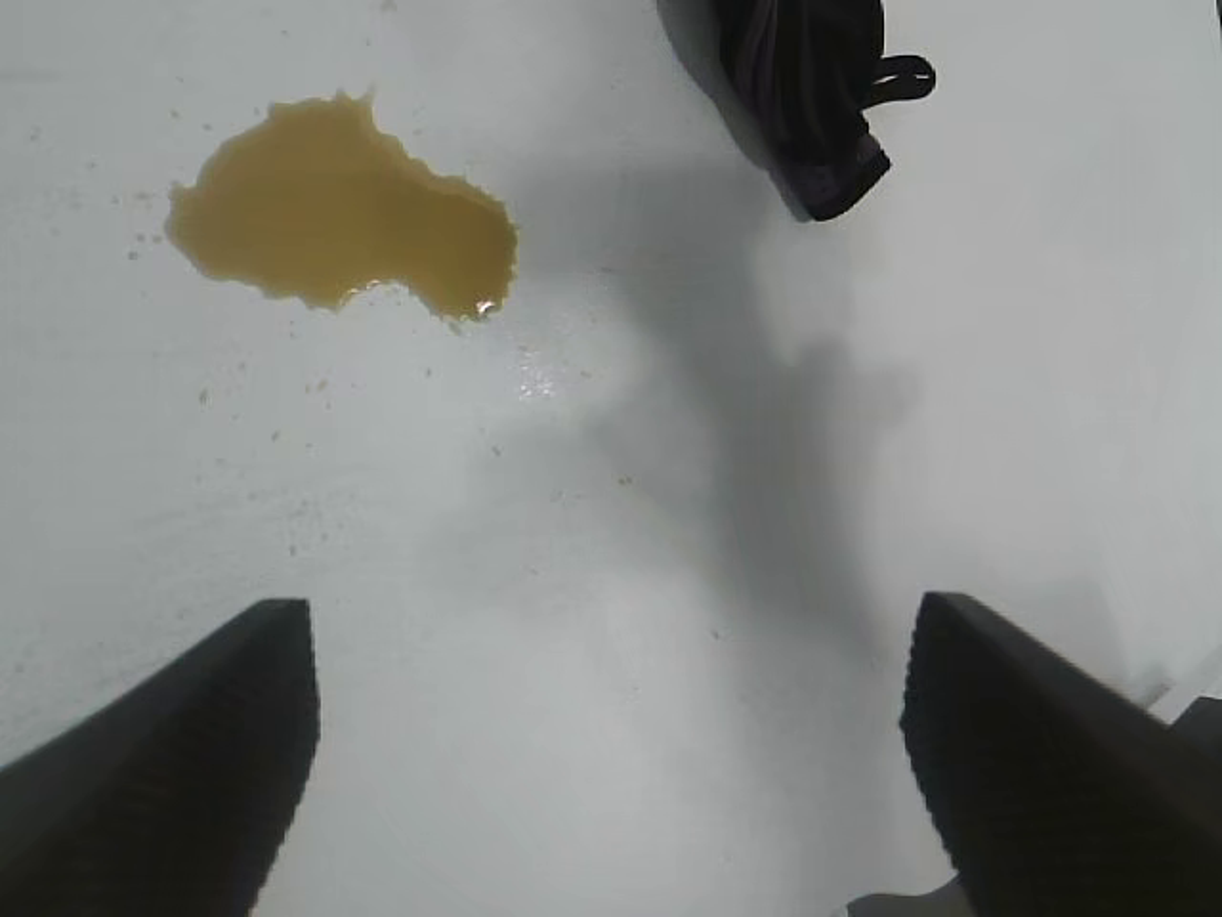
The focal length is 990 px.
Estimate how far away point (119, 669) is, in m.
0.272
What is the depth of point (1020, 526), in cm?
45.1
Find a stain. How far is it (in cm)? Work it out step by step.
Pixel: (312, 209)
Opposite edges: (199, 175), (516, 235)
Span in pixels = √((516 - 199)² + (235 - 175)²) = 323 px
True span ≈ 9.6 cm
Depth = focal length · true span / span in pixels = 990 · 9.6 / 323 = 29.4 cm
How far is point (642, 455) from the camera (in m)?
0.352
